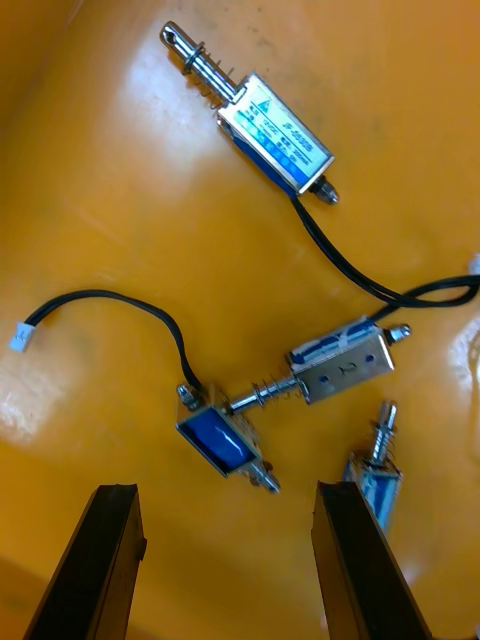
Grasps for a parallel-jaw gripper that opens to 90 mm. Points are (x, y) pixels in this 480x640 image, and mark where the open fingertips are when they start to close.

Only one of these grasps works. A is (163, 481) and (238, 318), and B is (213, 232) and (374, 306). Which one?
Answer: A

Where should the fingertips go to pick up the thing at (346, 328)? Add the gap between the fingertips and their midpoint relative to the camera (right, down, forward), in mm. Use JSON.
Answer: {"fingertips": [[162, 410], [421, 343]], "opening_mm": 90, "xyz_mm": [20, 23, 132]}

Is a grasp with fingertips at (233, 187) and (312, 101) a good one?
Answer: Yes

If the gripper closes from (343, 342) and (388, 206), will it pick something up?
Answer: No

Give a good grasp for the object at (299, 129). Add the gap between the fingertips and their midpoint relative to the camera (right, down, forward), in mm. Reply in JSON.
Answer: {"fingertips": [[261, 244], [364, 143]], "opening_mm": 41, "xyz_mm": [24, -33, 114]}

